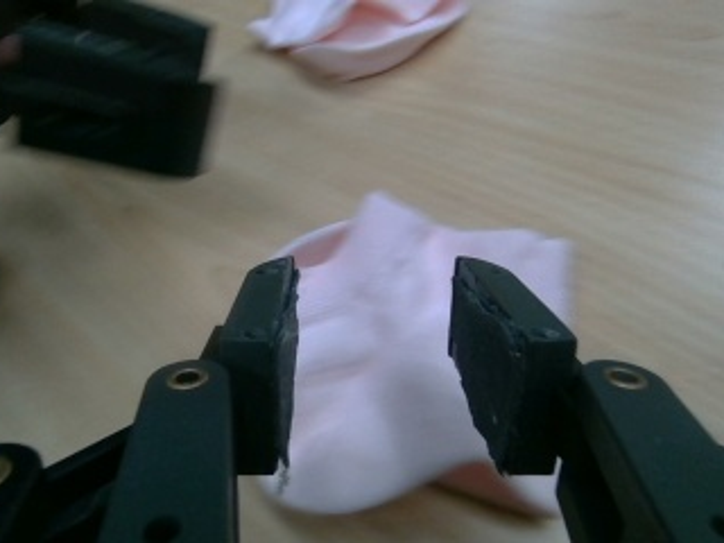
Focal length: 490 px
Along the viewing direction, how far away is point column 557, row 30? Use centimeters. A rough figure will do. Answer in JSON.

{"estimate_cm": 24}

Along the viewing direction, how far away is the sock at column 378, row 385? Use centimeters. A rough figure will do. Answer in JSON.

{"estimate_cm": 14}

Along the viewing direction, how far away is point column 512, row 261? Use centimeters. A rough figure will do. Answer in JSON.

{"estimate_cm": 16}

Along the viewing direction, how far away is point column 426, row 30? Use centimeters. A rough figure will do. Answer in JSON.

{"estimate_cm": 24}

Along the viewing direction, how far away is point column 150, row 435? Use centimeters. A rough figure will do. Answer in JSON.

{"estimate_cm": 6}

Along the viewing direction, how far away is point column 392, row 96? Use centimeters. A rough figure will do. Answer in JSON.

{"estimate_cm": 23}

